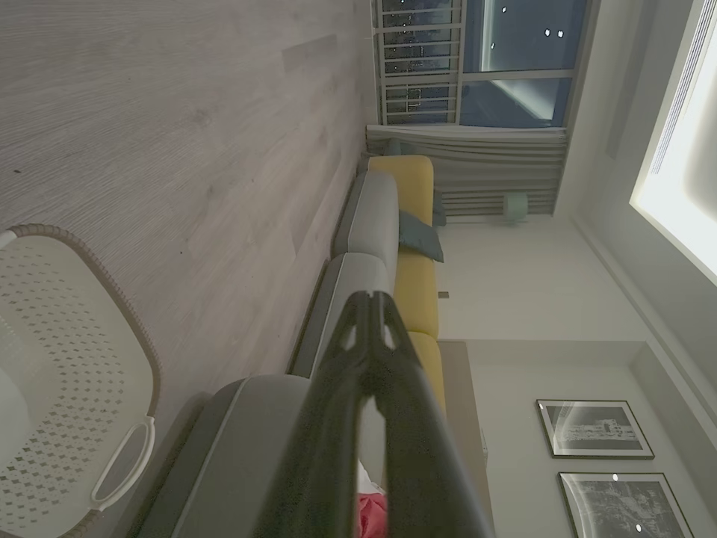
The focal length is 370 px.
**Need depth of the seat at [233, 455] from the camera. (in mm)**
approx. 704mm

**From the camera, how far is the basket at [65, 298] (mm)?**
approx. 447mm

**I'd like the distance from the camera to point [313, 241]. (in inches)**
approx. 73.7in

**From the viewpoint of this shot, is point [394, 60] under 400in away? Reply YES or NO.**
YES

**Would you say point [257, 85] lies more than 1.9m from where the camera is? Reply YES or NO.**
NO

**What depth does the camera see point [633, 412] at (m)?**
approx. 2.621m

